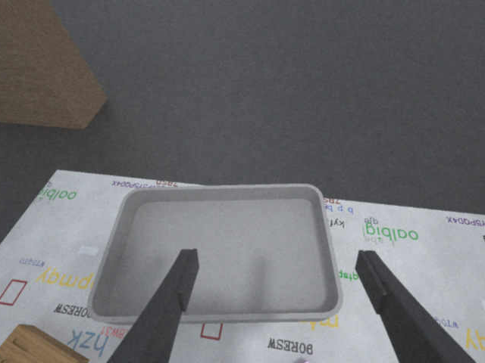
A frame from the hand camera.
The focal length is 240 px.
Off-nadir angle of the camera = 35 deg
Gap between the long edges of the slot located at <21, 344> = 0.2 inches
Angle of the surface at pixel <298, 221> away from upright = 90 deg
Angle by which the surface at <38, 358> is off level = 0 deg
